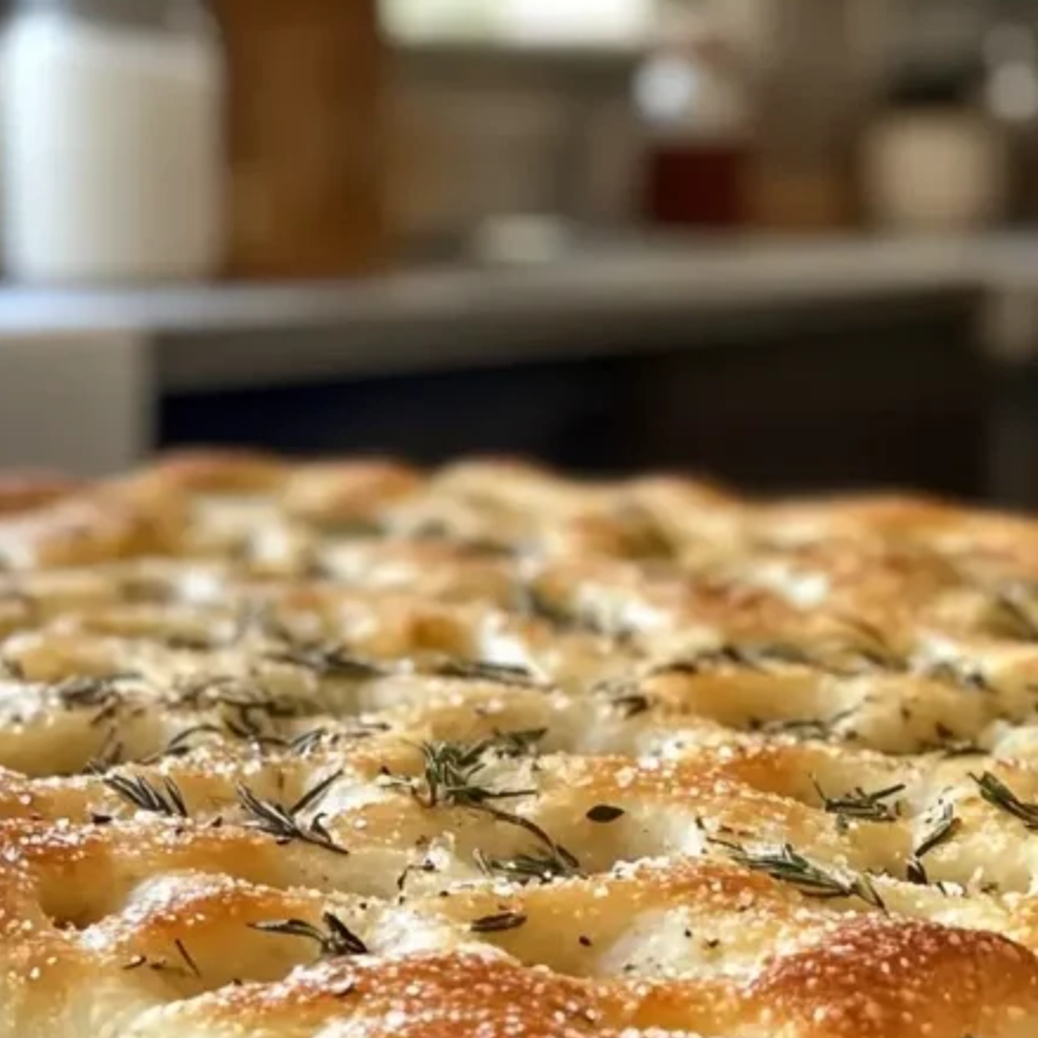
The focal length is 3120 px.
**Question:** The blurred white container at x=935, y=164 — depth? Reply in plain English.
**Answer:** Relative to the camera, the blurred white container at x=935, y=164 sits at a depth of 1.865m.

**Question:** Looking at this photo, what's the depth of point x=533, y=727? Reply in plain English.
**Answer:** As far as I can tell, point x=533, y=727 is 0.693m from the camera.

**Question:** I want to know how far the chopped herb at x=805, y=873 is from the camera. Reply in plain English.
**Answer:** The chopped herb at x=805, y=873 sits 0.634m from the camera.

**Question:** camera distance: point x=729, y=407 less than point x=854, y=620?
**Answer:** No

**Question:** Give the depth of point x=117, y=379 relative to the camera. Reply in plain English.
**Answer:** Relative to the camera, point x=117, y=379 sits at a depth of 1.027m.

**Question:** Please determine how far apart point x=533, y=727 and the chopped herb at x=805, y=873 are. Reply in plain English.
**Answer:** The distance of point x=533, y=727 from the chopped herb at x=805, y=873 is about 0.084m.

